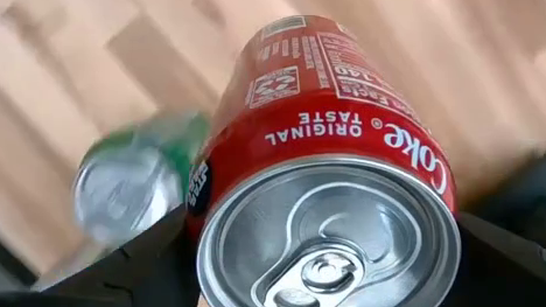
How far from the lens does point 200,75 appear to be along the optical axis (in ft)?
1.001

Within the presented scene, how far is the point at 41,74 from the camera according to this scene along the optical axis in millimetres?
307

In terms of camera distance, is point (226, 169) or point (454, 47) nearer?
point (226, 169)

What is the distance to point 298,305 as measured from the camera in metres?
0.085

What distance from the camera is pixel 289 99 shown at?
80 mm

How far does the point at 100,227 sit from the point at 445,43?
276mm

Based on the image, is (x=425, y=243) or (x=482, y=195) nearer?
(x=425, y=243)

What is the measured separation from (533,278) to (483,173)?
11.49 inches

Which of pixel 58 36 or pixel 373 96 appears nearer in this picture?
pixel 373 96

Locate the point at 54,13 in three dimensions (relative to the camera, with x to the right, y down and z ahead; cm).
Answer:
(-16.8, -10.8, 29.6)

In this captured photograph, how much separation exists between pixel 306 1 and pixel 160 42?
11.8cm

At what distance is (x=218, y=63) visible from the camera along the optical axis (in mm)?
302

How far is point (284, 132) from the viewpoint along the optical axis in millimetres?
74

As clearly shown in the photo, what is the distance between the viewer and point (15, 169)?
1.075ft

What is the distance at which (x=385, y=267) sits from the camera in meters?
0.082

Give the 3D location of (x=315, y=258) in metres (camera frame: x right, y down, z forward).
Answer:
(0.009, 0.022, 0.078)

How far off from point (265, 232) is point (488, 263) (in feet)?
0.146

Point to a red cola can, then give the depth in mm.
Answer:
(330, 174), 72 mm
